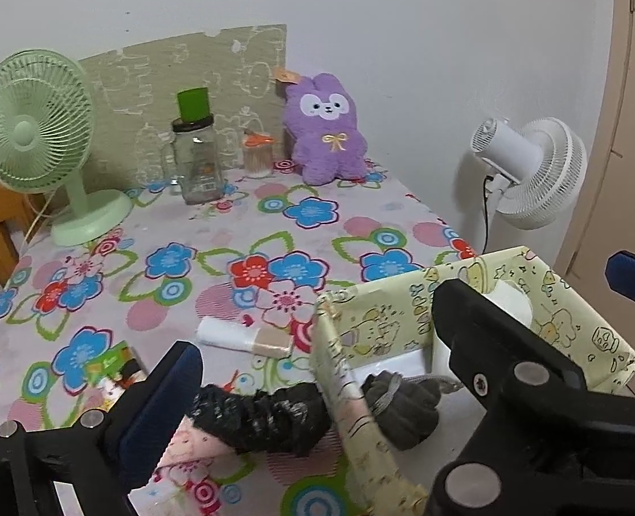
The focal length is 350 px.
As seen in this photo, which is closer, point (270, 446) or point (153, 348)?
point (270, 446)

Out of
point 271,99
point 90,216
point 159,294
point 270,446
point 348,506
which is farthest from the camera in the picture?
point 271,99

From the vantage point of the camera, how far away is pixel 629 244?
2.735 feet

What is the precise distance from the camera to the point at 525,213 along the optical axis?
69.0 centimetres

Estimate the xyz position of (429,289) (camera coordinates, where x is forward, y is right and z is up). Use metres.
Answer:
(0.261, 0.086, -0.025)

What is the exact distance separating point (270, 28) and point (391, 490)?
2.306ft

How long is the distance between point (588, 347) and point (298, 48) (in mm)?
671

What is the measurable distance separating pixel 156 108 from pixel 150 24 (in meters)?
0.171

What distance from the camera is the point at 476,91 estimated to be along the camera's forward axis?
74.9 cm

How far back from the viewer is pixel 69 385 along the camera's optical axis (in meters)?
0.282

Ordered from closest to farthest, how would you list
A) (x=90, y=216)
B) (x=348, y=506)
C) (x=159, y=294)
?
(x=348, y=506), (x=159, y=294), (x=90, y=216)

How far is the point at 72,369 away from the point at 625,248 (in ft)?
4.712

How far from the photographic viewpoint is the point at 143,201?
0.604 metres

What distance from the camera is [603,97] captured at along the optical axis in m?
0.811

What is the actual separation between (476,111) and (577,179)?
32.3cm

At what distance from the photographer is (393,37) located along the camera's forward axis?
627mm

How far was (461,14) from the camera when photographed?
0.618 meters

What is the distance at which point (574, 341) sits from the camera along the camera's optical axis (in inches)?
8.67

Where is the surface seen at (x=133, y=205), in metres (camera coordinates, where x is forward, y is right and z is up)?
(0.593, -0.349, 0.094)

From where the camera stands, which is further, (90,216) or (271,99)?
(271,99)

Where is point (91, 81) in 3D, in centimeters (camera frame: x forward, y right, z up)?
(50.7, -44.4, 33.0)

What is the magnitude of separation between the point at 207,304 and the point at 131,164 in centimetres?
43.5

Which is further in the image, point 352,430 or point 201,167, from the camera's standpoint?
point 201,167
